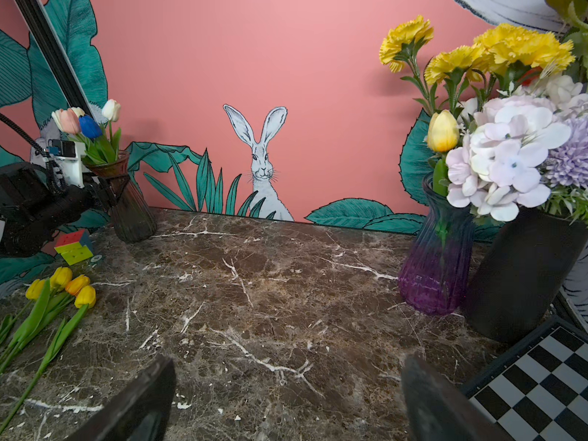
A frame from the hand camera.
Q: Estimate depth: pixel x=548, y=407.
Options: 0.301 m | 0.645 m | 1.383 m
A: 0.301 m
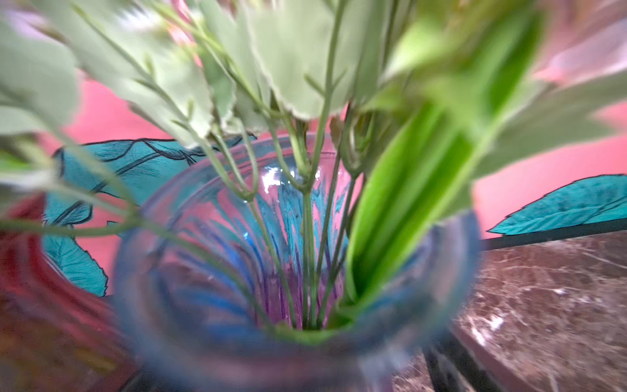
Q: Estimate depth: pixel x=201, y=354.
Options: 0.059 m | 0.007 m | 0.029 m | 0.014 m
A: 0.059 m
